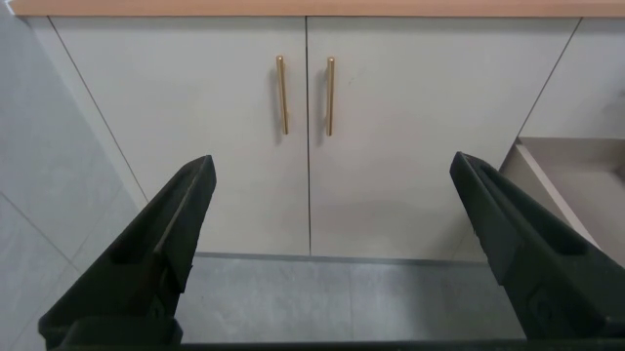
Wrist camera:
The real-world distance between the point at [536, 127] and the point at [51, 65] is approximately 32 inches.
From where the picture was taken, the point at [39, 208] is about 20 inches away.
Along the camera's viewing axis, the point at [51, 65] is 20 inches out.
Comparing how far the point at [276, 328] and the point at [346, 49] are from the camera, the farther is the point at [276, 328].
From the lens, the point at [553, 46] is about 17 inches away.
The scene depth at the point at [536, 127] is 21 inches.
From where the picture was taken, the point at [220, 279] is about 37 inches away.
The point at [276, 328] and the point at [220, 279] sit about 9 inches from each other.
